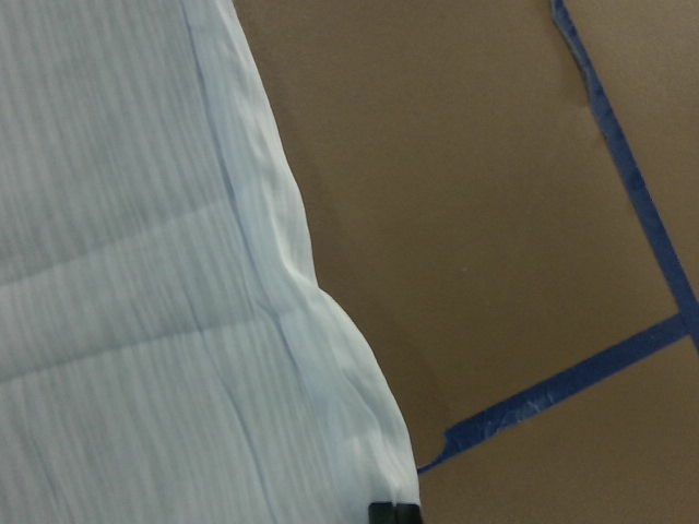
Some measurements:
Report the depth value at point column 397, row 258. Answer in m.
0.192 m
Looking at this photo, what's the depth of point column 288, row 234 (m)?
0.181 m
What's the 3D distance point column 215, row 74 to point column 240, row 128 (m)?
0.023 m
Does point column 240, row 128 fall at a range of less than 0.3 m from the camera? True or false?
true
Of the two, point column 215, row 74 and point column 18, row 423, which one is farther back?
point column 215, row 74
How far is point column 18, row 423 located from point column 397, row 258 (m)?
0.137 m
